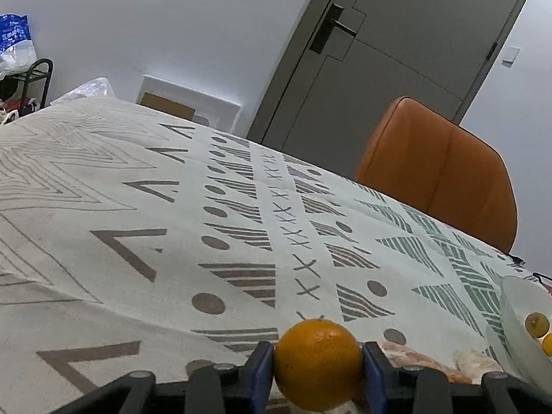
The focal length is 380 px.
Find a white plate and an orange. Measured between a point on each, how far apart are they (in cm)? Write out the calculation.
White plate: at (521, 298), depth ~ 37.1 cm
Orange: at (319, 360), depth ~ 13.1 cm
Difference across the image ~ 21.8 cm
Depth difference = 37.1 - 13.1 = 24.0 cm
Total distance = sqrt(difference across the image**2 + depth difference**2) = sqrt(21.8**2 + 24.0**2) = 32.4 cm
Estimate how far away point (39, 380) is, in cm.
11.2
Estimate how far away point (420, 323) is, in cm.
28.0
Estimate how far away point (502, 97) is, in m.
1.456
